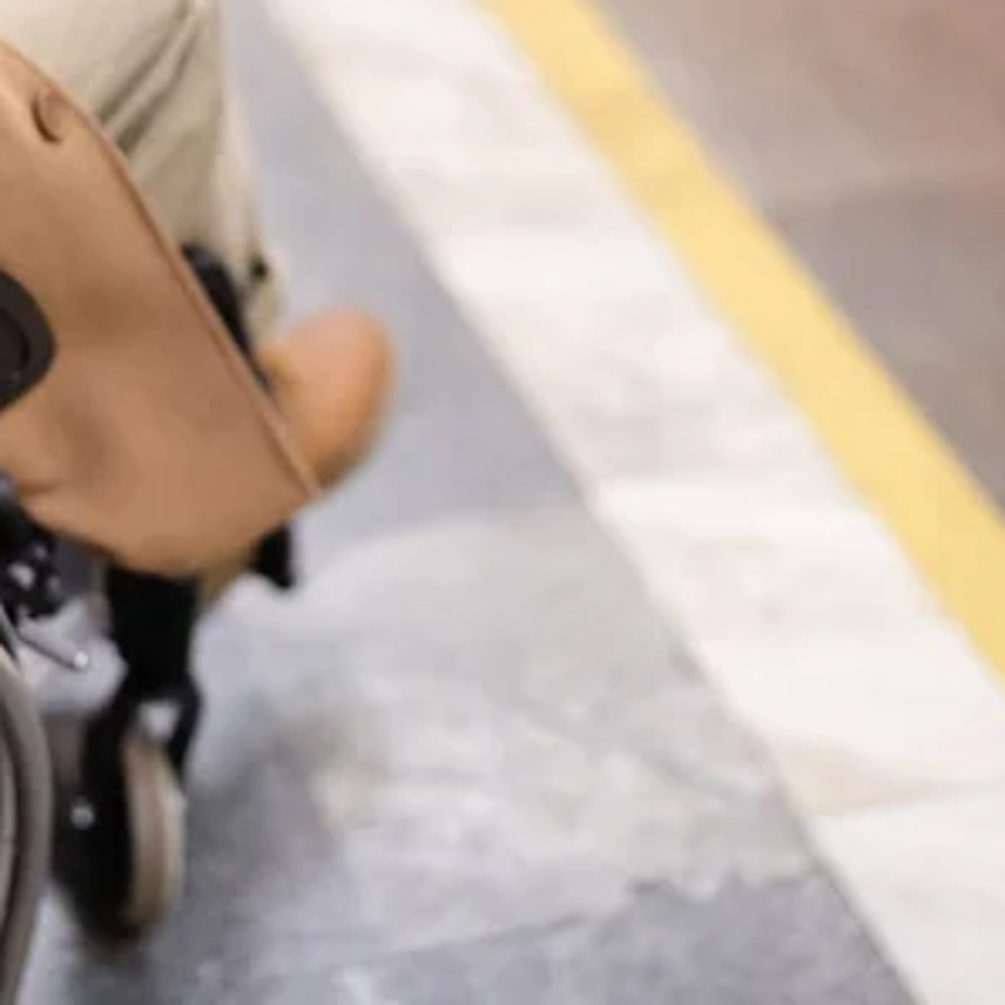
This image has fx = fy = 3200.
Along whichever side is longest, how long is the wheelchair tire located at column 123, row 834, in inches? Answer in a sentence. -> The maximum extent of the wheelchair tire located at column 123, row 834 is roughly 5.4 inches.
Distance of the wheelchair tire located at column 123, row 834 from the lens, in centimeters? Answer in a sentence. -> The distance between the lens and the wheelchair tire located at column 123, row 834 is 207.4 centimeters.
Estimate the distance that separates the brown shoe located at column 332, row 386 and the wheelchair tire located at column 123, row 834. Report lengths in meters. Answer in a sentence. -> As the crow flies, the brown shoe located at column 332, row 386 to the wheelchair tire located at column 123, row 834 is 0.340 meters.
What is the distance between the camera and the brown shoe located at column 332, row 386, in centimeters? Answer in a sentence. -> The brown shoe located at column 332, row 386 is at a depth of 219.1 centimeters.
